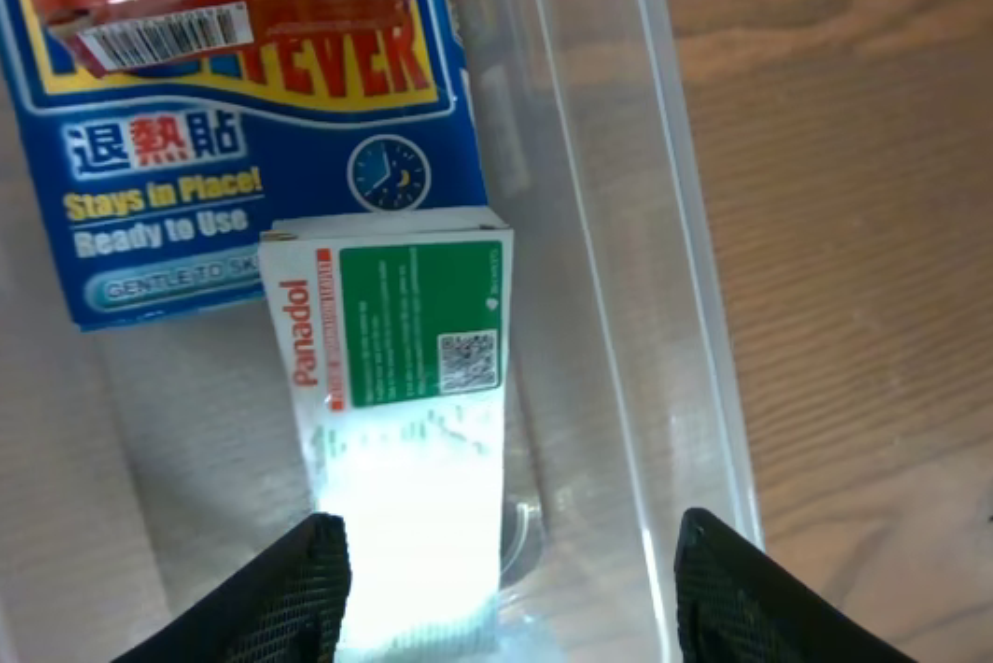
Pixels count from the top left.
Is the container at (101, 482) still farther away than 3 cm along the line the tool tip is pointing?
yes
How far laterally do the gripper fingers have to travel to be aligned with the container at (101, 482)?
It's 108 mm to the left.
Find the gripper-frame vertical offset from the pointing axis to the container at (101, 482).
Move 39 mm down.
